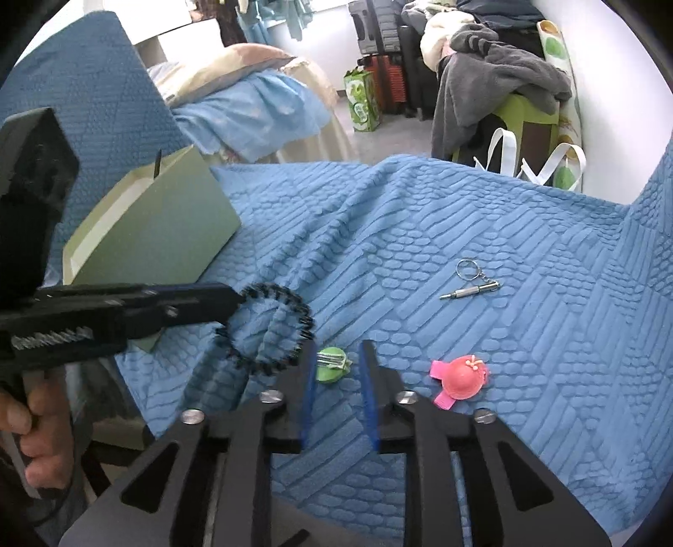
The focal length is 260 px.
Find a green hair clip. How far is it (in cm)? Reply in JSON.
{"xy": [332, 364], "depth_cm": 14.8}
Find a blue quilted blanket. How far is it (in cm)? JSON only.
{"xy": [483, 235], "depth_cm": 19.6}
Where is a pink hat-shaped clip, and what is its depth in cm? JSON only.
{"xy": [460, 378], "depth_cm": 12.2}
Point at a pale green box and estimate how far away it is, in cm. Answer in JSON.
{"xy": [160, 227], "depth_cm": 18.6}
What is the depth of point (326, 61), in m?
1.611
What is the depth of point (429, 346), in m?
0.154
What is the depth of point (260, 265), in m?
0.229
